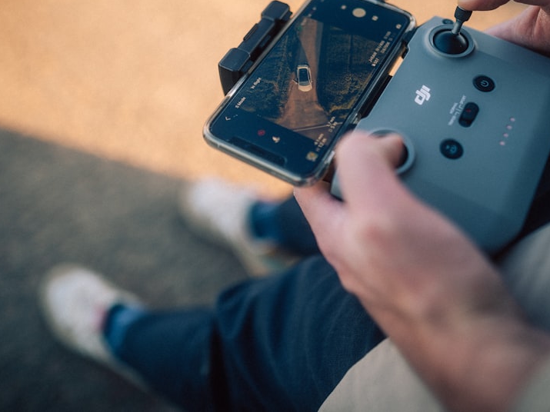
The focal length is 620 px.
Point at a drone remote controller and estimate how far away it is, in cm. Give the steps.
Position in the image: (452, 118)
Edge pixels: (261, 20), (545, 164)
Size in pixels = sqrt((545 - 261)^2 + (164 - 20)^2) = 318 px
Actual size: about 17.0 cm
Depth = focal length * actual size / size in pixels = 620 * 17.0 / 318 = 33.1 cm
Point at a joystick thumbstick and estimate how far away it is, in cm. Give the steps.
Position in the image: (453, 35)
Edge pixels: (445, 52), (465, 10)
Size in pixels = sqrt((465 - 445)^2 + (52 - 10)^2) = 47 px
Actual size: about 2.7 cm
Depth = focal length * actual size / size in pixels = 620 * 2.7 / 47 = 35.6 cm
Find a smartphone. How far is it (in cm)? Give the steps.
Position in the image: (310, 85)
Edge pixels: (242, 159), (384, 2)
Size in pixels = sqrt((384 - 242)^2 + (159 - 2)^2) = 212 px
Actual size: about 12.1 cm
Depth = focal length * actual size / size in pixels = 620 * 12.1 / 212 = 35.4 cm
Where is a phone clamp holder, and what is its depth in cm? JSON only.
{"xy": [265, 37], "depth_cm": 37.2}
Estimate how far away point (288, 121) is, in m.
0.343
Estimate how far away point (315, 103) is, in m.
0.350
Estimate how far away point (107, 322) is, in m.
0.500
